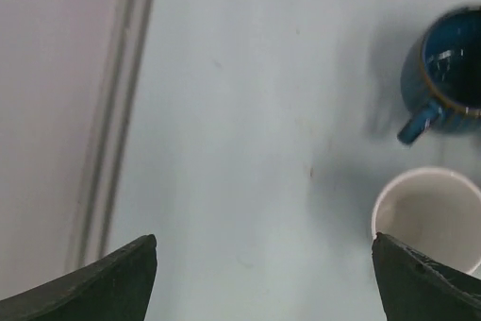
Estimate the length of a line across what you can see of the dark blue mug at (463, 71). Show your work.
Real span ≈ 8.3 cm
Endpoints: (451, 9), (476, 129)
Span in pixels = √((476 − 451)² + (129 − 9)²) = 123 px
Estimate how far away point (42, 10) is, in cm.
31.0
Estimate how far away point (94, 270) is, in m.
0.106
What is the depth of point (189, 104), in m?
0.334
